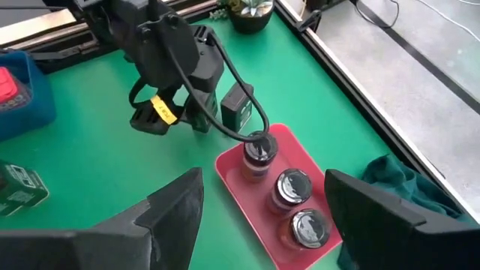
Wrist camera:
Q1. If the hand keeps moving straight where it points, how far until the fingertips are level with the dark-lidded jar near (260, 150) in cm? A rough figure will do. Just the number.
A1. 19

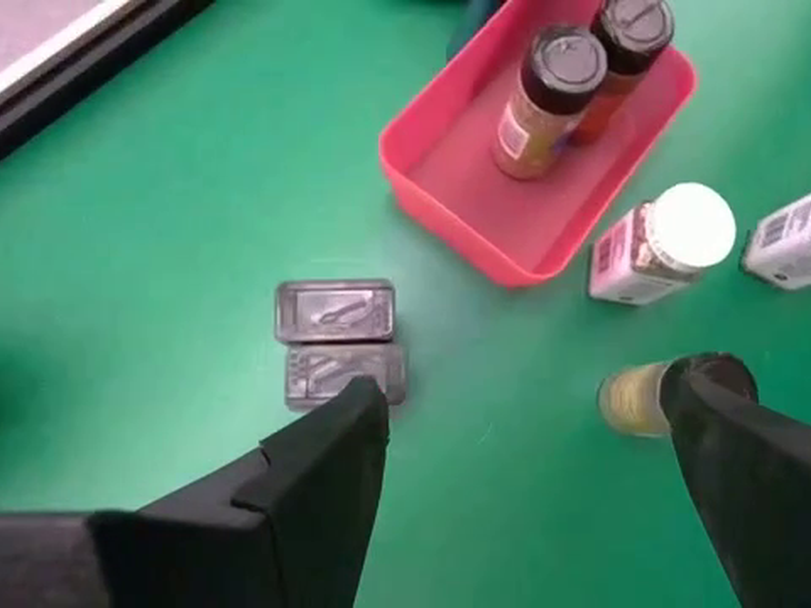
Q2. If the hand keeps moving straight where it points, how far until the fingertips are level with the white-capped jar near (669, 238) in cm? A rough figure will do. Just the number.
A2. 18

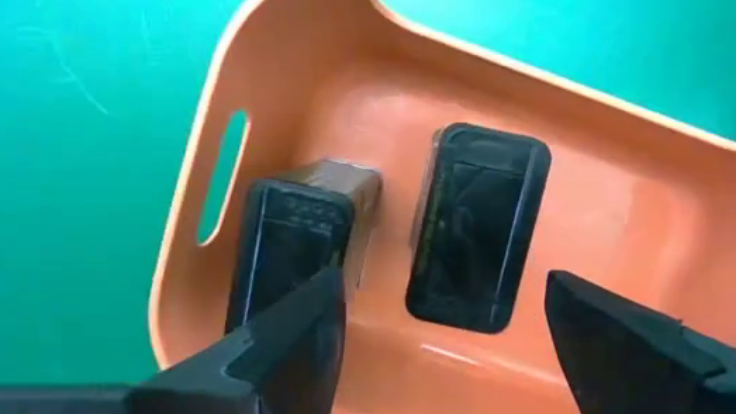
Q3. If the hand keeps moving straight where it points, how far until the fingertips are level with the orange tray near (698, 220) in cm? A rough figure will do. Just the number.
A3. 9

